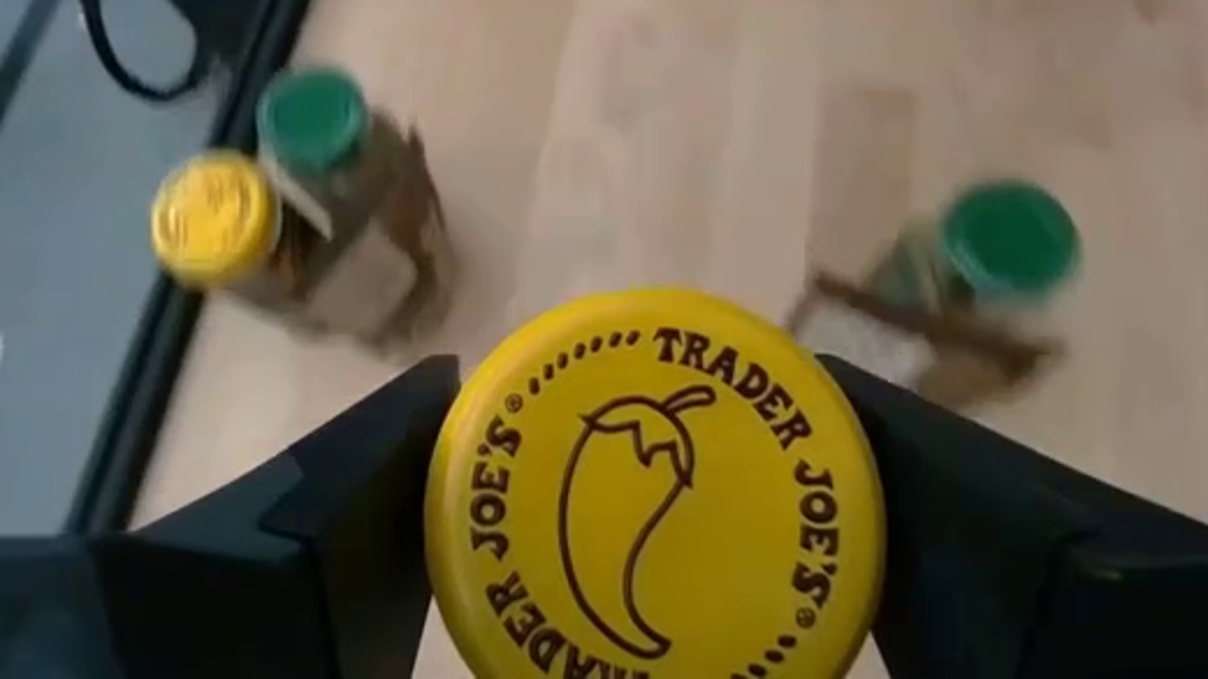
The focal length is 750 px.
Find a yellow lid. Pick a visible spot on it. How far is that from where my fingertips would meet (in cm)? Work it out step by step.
Where the fingertips would meet: at (630, 401), depth ≈ 11.0 cm
Yellow lid: at (655, 501), depth ≈ 7.6 cm
Ahead = object depth - fingertip depth = 7.6 - 11.0 = -3.4 cm
Right of the fingertips ≈ -0.1 cm
Down from the fingertips ≈ 0.4 cm
Distance = √(ahead² + right² + down²) = √((-3.4)² + (-0.1)² + 0.4²) = 3.4 cm
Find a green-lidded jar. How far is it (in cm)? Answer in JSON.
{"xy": [339, 156], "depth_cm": 29.5}
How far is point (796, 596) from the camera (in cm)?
7.3
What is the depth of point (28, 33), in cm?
155.2
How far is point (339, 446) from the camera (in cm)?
7.5
